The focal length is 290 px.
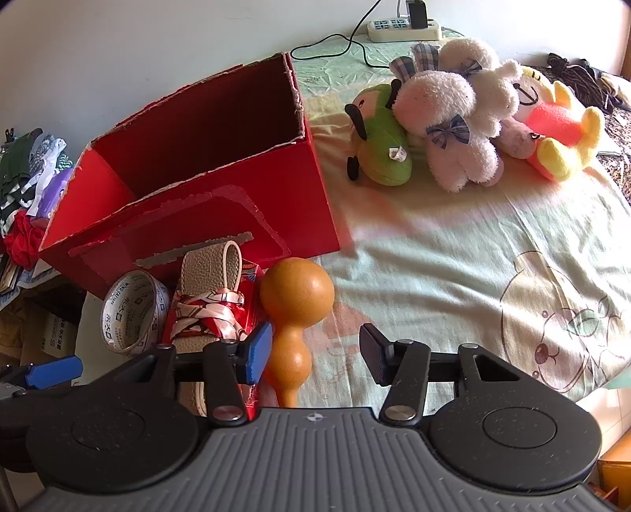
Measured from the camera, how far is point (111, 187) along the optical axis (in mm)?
335

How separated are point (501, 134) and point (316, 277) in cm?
23.5

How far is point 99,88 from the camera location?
0.535 metres

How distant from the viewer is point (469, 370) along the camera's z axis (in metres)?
0.069

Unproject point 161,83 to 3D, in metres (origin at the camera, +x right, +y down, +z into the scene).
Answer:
(-0.401, -0.445, 0.589)

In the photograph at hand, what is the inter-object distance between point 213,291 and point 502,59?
96.7 cm

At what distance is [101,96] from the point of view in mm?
559

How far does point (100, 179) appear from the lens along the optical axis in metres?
0.310

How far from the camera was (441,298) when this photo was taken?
0.745 feet

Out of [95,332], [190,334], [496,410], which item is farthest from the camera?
[95,332]

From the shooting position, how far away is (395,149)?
24.8 cm

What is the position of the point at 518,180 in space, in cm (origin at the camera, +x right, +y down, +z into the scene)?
(22.7, -8.3, 26.6)

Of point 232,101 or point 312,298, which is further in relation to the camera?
point 232,101

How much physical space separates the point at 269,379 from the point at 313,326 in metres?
0.061

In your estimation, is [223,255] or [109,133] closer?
[223,255]

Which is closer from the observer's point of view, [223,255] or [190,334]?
[190,334]

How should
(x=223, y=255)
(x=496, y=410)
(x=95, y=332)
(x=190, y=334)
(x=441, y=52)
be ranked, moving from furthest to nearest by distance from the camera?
1. (x=95, y=332)
2. (x=441, y=52)
3. (x=223, y=255)
4. (x=190, y=334)
5. (x=496, y=410)

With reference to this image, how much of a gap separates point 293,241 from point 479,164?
0.595 feet

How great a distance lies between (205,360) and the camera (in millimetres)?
78

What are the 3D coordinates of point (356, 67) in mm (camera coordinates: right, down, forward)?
(76, -350, 464)

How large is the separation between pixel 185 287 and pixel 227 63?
639 millimetres

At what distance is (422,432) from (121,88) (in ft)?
2.910

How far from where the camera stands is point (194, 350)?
175 mm
